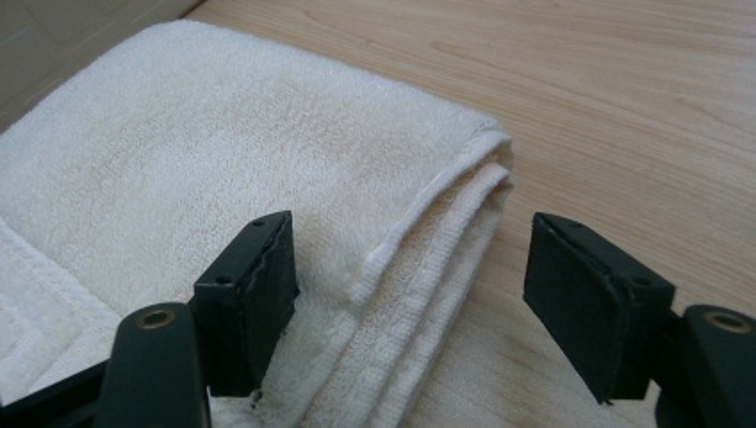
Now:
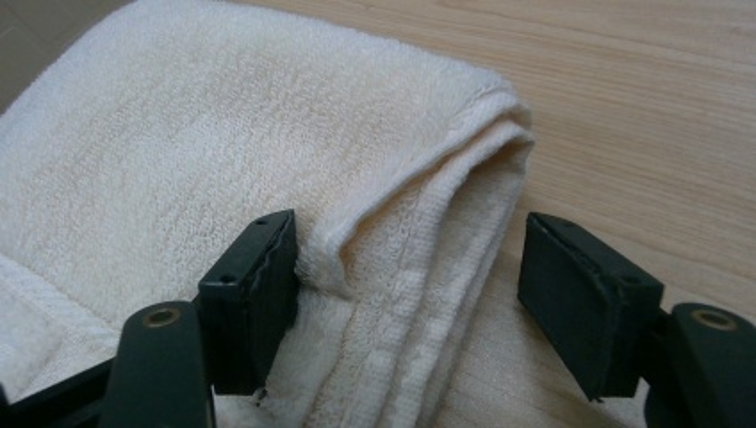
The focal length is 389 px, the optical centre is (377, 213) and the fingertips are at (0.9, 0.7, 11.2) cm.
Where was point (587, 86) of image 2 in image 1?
[557, 136]
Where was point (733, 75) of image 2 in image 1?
[676, 139]
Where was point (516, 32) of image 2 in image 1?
[500, 80]
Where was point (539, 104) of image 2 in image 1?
[515, 147]
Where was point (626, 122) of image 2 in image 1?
[587, 171]
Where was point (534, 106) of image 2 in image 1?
[513, 148]
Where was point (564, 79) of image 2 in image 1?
[538, 127]
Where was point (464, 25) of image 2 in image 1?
[457, 66]
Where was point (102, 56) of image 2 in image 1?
[137, 71]
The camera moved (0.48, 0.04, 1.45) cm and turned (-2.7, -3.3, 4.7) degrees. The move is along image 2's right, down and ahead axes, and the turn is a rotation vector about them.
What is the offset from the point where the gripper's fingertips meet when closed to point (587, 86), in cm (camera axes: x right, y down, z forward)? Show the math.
In image 1: (557, 136)
Lens distortion: small, but the shift is too small to rely on once the turn is undone
Depth ≈ 14.1 cm
Right of the camera = (x - centre x) · depth / focal length = (587 - 377) · 14.1 / 389 = 7.6 cm
Down from the camera = (y - centre y) · depth / focal length = (86 - 213) · 14.1 / 389 = -4.6 cm
From the fingertips = (right, down, depth) - fingertips = (7.6, -4.6, 14.1) - (0.9, 0.7, 11.2) = (6.7, -5.3, 2.9) cm
Would closing now pinch that exact spot? no
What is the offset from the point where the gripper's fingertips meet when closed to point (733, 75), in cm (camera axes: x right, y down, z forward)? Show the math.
In image 1: (676, 139)
Lens distortion: small
Corrected for the turn = (676, 139) rotated by (2.7, 3.3, -4.7) degrees = (709, 89)
Disparity in x = 709 - 733 = -24 px
Pixels from centre = 709 - 377 = 332 px
Depth = (focal length · move right - pixels from centre · move ahead) / disparity = (389 · 0.48 - 332 · 1.45) / (-24) = (186.72 - 481.4) / (-24) = -294.68 / (-24) = 12.3 cm
Right of the camera ≈ 11.4 cm
Down from the camera ≈ -4.4 cm
From the fingertips = (right, down, depth) - fingertips = (11.4, -4.4, 12.3) - (0.9, 0.7, 11.2) = (10.5, -5.1, 1.1) cm
Would closing now pinch that exact spot? no
